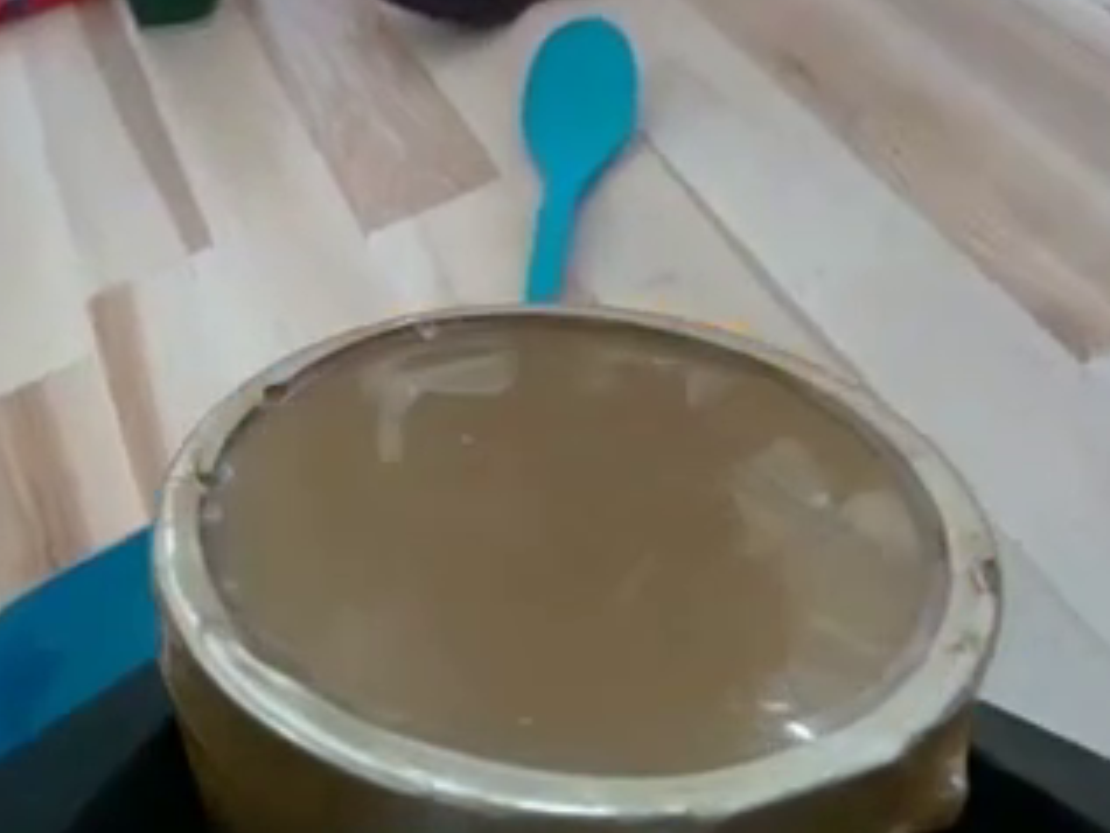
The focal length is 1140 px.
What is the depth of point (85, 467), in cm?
31.5
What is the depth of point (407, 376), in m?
0.102
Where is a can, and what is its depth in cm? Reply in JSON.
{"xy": [579, 586], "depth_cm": 8.4}
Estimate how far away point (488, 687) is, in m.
0.076
